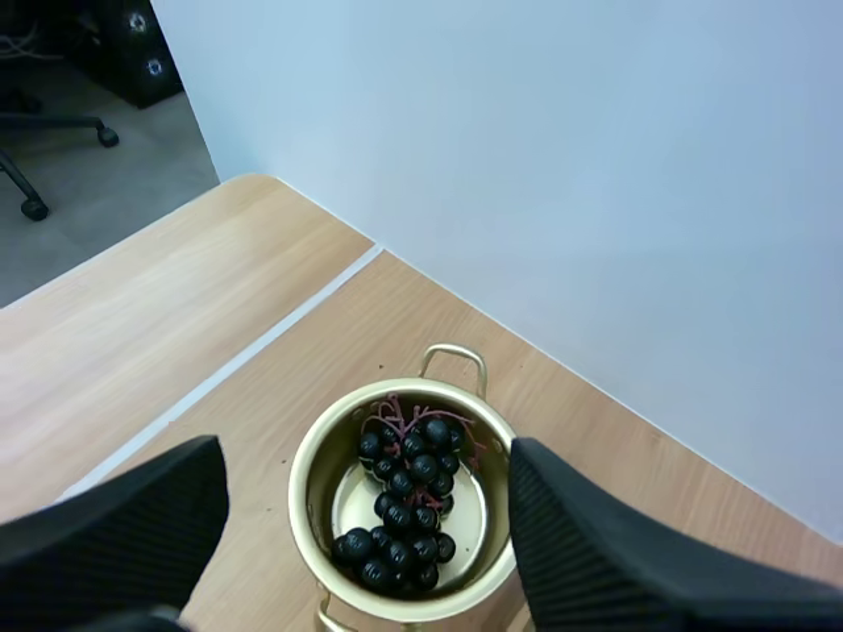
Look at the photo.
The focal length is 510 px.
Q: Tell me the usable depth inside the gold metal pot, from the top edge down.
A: 0.065 metres.
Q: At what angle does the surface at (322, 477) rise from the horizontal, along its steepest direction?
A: 77 deg.
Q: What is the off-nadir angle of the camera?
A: 37 deg.
